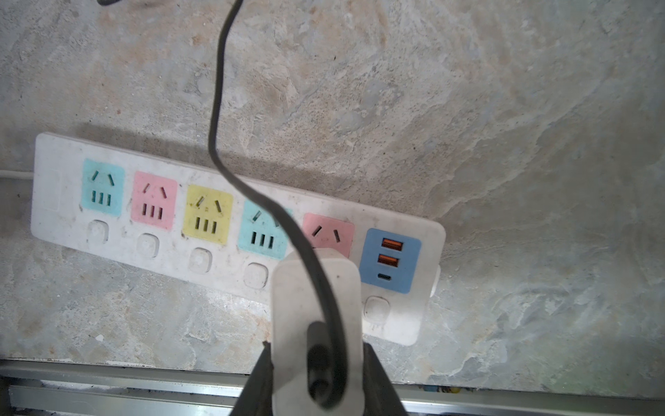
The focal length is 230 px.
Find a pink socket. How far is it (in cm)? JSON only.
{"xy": [329, 231], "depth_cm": 15.3}
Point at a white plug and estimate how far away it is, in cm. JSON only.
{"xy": [294, 305], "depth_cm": 8.4}
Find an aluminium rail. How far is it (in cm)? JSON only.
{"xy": [107, 378], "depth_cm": 22.1}
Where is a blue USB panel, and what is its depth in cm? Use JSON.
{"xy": [390, 259], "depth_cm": 15.0}
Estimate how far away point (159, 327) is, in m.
0.21
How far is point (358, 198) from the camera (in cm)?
17.8
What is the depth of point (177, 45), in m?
0.19
